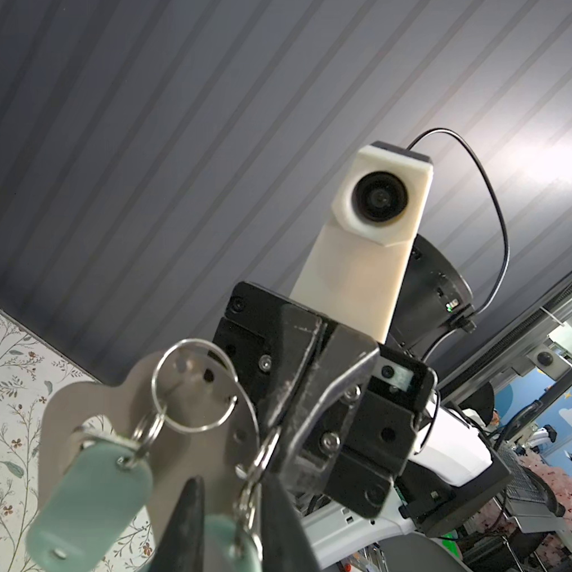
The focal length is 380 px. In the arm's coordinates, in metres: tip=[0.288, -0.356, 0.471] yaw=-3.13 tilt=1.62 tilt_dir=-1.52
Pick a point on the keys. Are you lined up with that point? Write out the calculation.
Keys: at (89, 510)
Going straight down, the gripper lands at: (220, 507)
Error right in the picture: about -0.027 m
Error up in the picture: about -0.001 m
Picture right, in the arm's axes = (cos(yaw), sin(yaw)) = (cos(-3.13), sin(-3.13)) = (-1.000, -0.012)
Picture up, in the arm's axes = (-sin(yaw), cos(yaw)) = (0.012, -1.000)
Move = error right * picture right + error up * picture up = -0.027 * (-1.000, -0.012) + (-0.001) * (0.012, -1.000) = (0.027, 0.001) m
New position = tip + move = (0.288, -0.356) + (0.027, 0.001) = (0.315, -0.355) m
Length of the move = sqrt(0.027^2 + 0.001^2) = 0.027 m
Lined up (within 0.02 m)? 0.027 >= 0.02, so no
